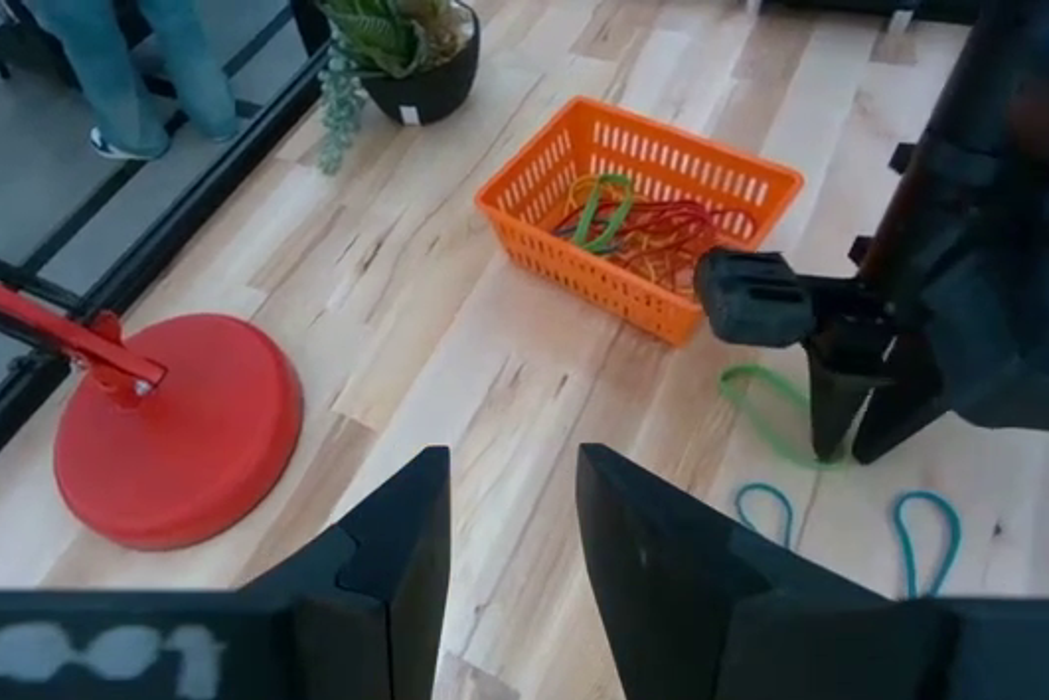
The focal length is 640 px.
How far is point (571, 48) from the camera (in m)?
0.539
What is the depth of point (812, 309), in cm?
26.3
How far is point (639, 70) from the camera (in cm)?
50.8
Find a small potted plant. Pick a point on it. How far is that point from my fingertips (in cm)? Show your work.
Where the fingertips would meet: pixel (519, 474), depth ≈ 11.0 cm
Small potted plant: pixel (405, 40), depth ≈ 44.0 cm
Ahead = object depth − fingertip depth = 44.0 − 11.0 = 33.0 cm
Right of the fingertips ≈ -4.8 cm
Down from the fingertips ≈ -24.1 cm
Straight-line distance = √(ahead² + right² + down²) = √(33.0² + (-4.8)² + (-24.1)²) = 41.1 cm
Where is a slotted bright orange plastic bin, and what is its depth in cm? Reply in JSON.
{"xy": [599, 139], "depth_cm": 42.0}
